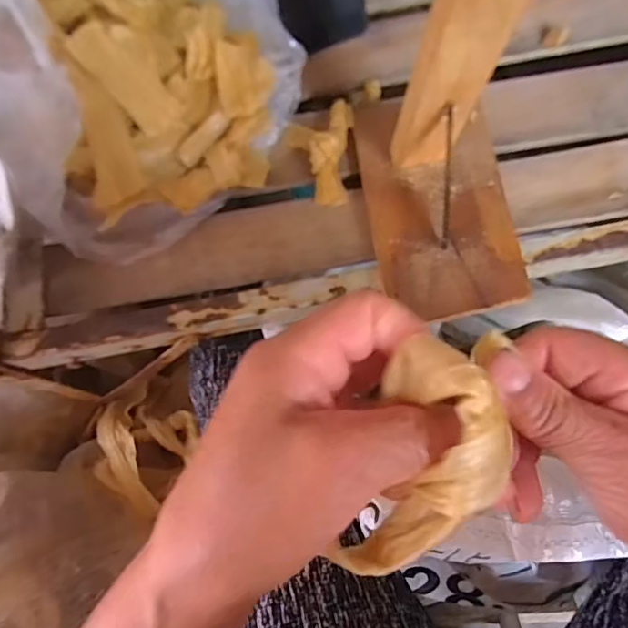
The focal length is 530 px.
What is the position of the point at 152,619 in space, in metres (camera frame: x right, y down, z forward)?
(-0.048, 0.091, 0.154)

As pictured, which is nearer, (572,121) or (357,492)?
(357,492)

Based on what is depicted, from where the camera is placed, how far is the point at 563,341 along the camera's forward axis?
0.642ft

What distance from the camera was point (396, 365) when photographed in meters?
0.179

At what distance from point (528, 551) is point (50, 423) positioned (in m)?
0.502

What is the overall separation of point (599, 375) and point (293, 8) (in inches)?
13.94

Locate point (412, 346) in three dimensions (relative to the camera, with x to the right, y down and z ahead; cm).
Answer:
(3.4, 1.1, 17.8)

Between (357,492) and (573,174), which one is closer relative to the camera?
(357,492)

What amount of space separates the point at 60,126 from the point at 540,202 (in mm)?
346

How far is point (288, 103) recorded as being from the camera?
43.0cm

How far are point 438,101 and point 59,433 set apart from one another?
0.525 meters

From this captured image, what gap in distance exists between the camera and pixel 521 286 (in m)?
0.367

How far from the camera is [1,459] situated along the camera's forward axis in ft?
1.789

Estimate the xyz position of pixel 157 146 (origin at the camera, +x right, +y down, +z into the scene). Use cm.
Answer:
(-11.3, -12.0, 39.6)

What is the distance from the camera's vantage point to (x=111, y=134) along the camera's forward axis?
38.3cm

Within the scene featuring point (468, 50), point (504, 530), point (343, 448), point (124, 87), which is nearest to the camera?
point (343, 448)

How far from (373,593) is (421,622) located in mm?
52

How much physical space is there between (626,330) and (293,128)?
29.2 centimetres

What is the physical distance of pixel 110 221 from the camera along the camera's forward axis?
387 mm

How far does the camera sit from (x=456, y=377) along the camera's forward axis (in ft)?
0.537

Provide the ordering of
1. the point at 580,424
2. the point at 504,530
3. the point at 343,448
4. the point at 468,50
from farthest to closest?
the point at 504,530, the point at 468,50, the point at 580,424, the point at 343,448

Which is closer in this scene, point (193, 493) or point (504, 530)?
point (193, 493)

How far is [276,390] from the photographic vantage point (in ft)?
0.535
